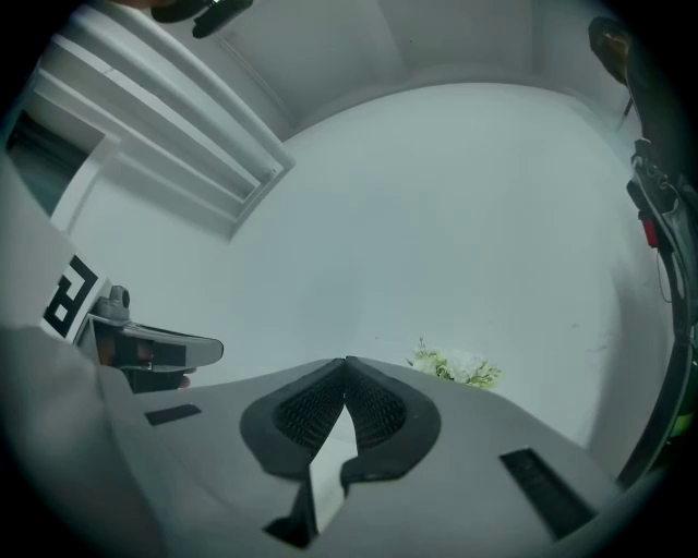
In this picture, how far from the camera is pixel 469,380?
roughly 18.3cm

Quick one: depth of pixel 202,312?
roughly 76.0cm

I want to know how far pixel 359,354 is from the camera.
roughly 43.0cm

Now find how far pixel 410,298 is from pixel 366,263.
roughly 16.6cm

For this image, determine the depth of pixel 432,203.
roughly 45.8cm

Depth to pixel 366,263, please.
roughly 49.7cm

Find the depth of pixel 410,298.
roughly 41.7cm

